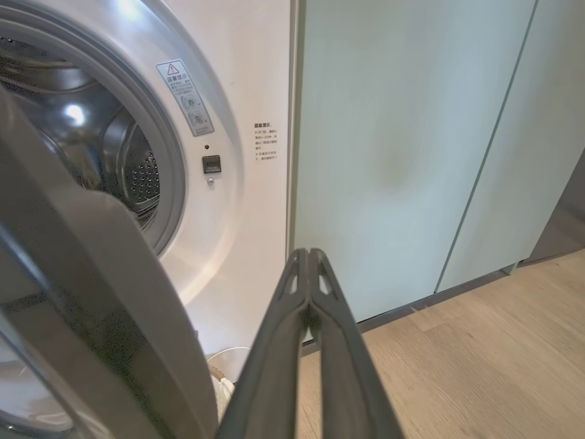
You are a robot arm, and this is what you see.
Which one is less deep in the scene, the pale green cabinet at x=395, y=152 or pixel x=561, y=295?
The pale green cabinet at x=395, y=152
Which one is less deep in the scene, pixel x=505, y=74 or pixel x=561, y=176?
Pixel x=505, y=74
Which one is less deep in the scene, pixel x=427, y=71 or pixel x=518, y=399?
Pixel x=427, y=71
Which one is less deep in the scene, pixel x=234, y=246 or pixel x=20, y=38?
Pixel x=20, y=38
Can you estimate how far the pale green cabinet at x=395, y=152 is from pixel x=234, y=246? A rough figure will do.
28 centimeters
Not the pixel distance, the real one: how far is pixel x=561, y=176 from pixel x=561, y=295? A rough figure will do.
41 centimeters
